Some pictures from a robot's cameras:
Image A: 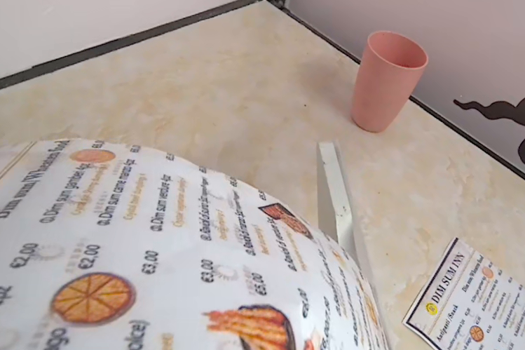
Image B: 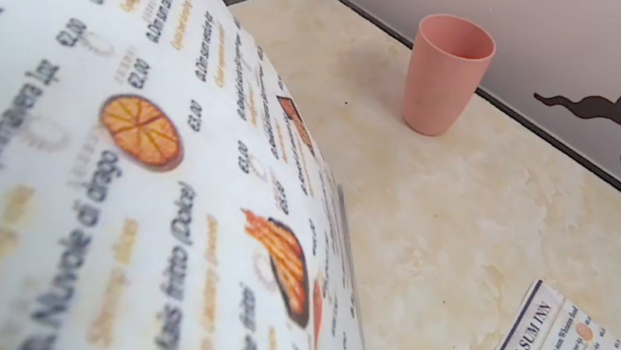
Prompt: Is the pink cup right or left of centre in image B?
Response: right

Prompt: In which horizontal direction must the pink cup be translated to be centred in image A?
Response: left

